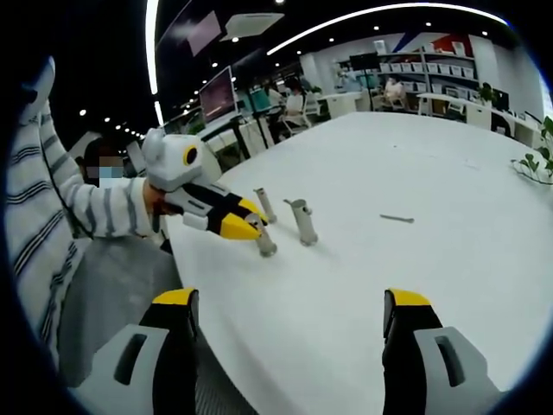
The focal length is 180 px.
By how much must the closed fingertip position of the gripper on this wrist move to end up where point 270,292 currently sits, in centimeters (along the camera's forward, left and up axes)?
(7.8, 2.1, -3.6)

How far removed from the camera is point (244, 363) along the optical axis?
5.30 inches

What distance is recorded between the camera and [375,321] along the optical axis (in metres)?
0.14

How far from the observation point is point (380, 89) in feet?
11.07

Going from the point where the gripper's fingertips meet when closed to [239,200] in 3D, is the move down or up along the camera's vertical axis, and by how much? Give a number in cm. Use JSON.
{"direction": "up", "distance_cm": 7.7}

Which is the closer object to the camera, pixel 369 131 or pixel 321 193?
pixel 321 193

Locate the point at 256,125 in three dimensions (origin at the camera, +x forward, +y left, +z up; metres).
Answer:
(2.007, 0.350, 1.018)

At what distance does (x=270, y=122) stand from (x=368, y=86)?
2.33 m

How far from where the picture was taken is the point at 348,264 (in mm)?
203

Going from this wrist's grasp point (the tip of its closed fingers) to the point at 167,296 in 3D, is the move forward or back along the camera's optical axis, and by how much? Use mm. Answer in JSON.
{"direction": "back", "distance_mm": 40}

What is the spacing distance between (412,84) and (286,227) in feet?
17.79

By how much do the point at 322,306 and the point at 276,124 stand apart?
2.64 m

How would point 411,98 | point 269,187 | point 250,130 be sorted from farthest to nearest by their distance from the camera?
point 411,98
point 250,130
point 269,187

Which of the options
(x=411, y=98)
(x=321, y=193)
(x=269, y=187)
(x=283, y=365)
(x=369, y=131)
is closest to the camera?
(x=283, y=365)

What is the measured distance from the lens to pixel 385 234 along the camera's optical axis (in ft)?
0.71

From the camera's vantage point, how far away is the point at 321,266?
21.4 centimetres

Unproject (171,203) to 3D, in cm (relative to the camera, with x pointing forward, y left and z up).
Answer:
(19.5, 14.1, 0.9)

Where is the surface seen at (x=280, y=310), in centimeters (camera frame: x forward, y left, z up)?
(18.0, 0.6, -11.0)

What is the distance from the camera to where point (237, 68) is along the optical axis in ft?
5.18

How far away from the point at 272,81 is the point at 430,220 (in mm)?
5993

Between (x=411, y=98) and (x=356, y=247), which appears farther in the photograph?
(x=411, y=98)

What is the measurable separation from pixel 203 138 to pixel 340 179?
525 mm

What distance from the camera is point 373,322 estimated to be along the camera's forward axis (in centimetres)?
13.7

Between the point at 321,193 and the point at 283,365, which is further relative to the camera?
the point at 321,193

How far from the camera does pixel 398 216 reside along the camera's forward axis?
0.767 feet

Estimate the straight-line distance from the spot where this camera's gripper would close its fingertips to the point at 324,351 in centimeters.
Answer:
7.5

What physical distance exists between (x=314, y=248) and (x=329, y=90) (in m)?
5.99
